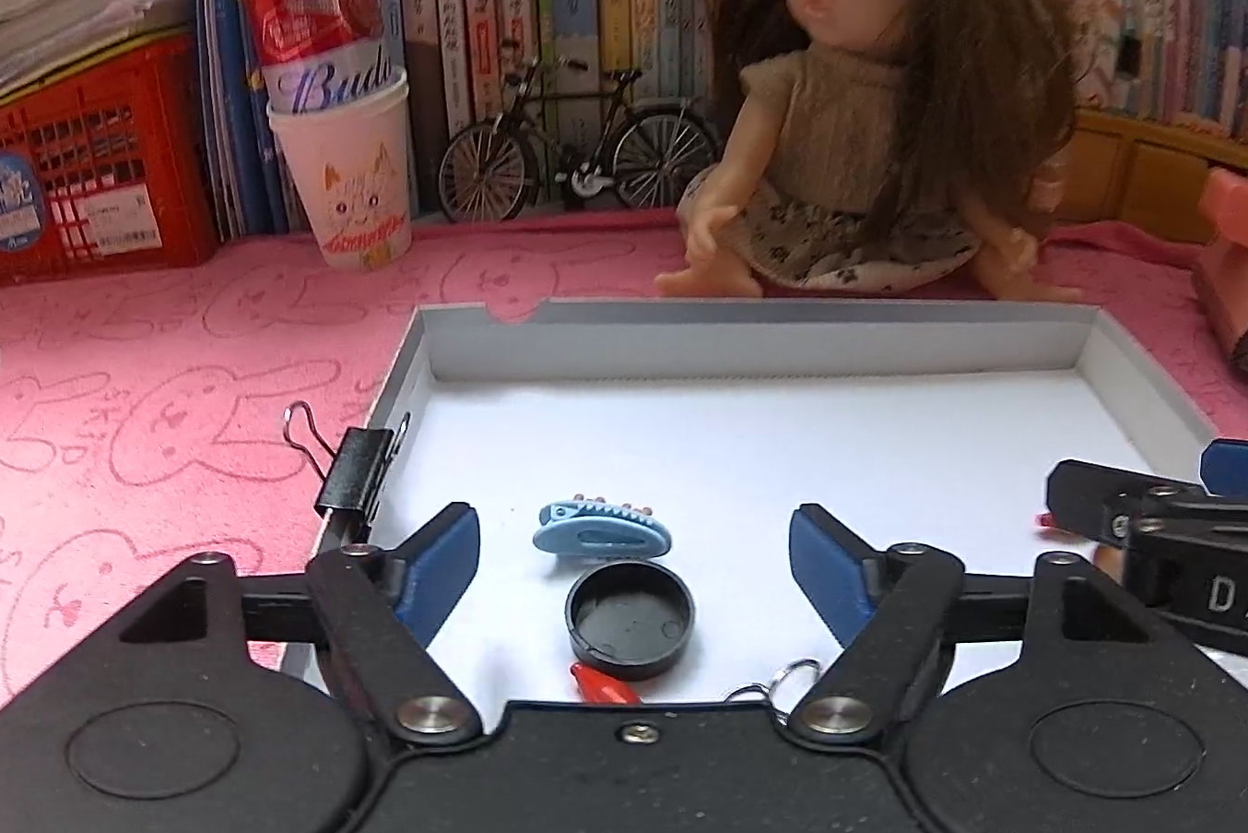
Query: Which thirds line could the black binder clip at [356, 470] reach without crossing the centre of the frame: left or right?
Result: left
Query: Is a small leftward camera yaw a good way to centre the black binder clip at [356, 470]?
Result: yes
